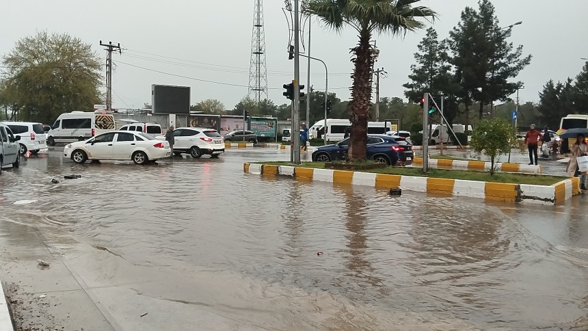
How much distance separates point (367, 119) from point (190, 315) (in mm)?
13026

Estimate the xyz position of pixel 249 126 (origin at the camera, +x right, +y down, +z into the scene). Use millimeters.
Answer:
(-4588, -4090, 54469)

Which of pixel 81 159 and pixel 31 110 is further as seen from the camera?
pixel 31 110

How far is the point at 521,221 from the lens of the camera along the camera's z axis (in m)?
9.30

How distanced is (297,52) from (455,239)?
1278cm

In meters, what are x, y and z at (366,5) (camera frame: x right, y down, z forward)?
(2.21, -4.84, 15.87)

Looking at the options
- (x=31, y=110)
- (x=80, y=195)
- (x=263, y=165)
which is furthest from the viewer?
(x=31, y=110)

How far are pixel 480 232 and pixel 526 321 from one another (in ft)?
12.7

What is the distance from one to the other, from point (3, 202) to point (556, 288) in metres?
10.3

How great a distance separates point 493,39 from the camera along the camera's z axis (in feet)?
171

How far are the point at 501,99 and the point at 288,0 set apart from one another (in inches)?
1431

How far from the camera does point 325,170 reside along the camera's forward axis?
53.2 ft

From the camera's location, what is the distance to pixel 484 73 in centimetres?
5166

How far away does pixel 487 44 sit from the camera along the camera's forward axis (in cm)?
5134

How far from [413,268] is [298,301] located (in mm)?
1815

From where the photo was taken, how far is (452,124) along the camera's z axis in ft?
175

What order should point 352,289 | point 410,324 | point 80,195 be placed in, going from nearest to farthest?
point 410,324 < point 352,289 < point 80,195

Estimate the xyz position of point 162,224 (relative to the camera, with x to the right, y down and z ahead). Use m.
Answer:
(-2.20, 0.99, 8.74)

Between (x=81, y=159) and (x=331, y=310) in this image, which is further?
(x=81, y=159)

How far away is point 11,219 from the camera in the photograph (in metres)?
9.11

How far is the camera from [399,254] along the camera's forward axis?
6.89 meters

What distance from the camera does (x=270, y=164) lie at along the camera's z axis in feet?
62.4

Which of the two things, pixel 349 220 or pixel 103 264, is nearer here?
pixel 103 264
